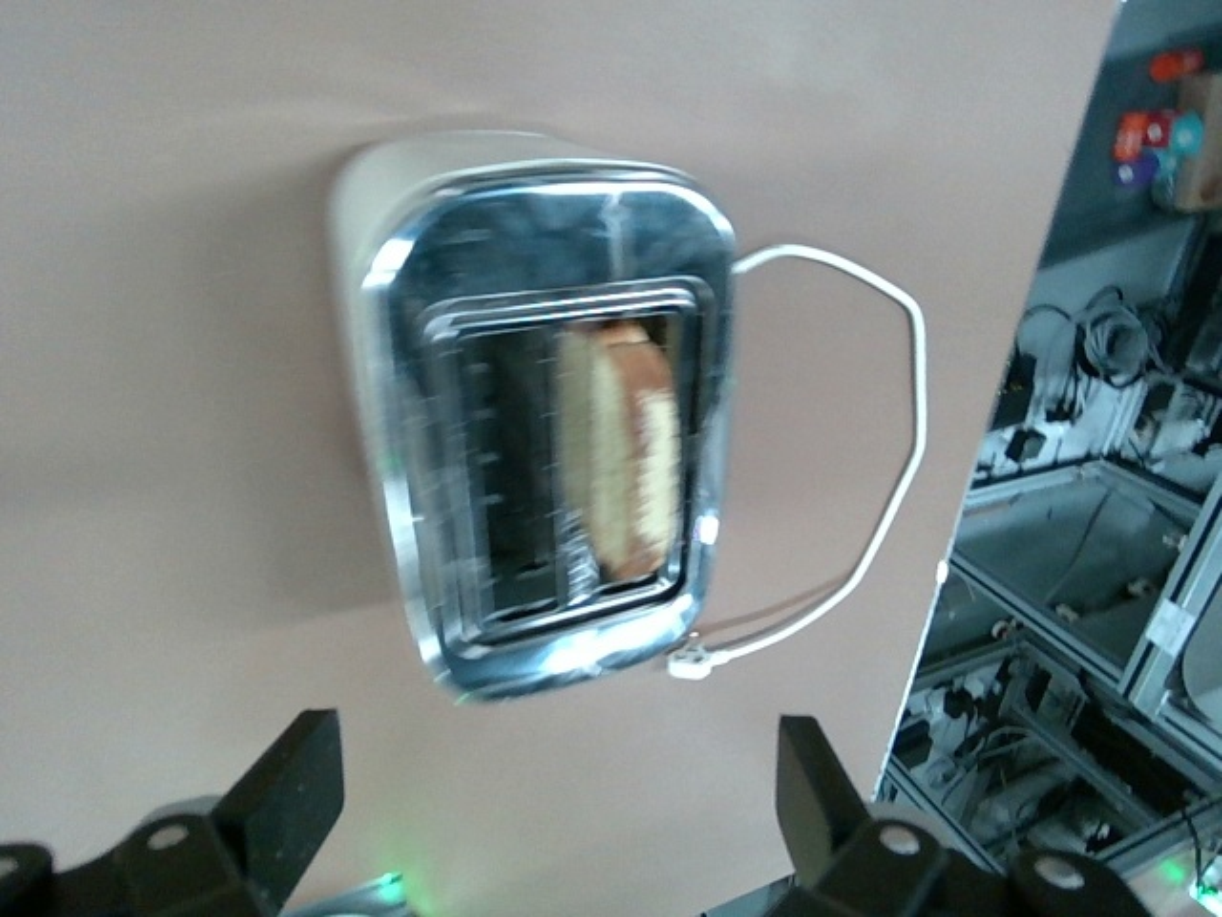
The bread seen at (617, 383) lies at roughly 27.8 cm from the camera.
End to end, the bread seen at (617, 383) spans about 10.6 cm.
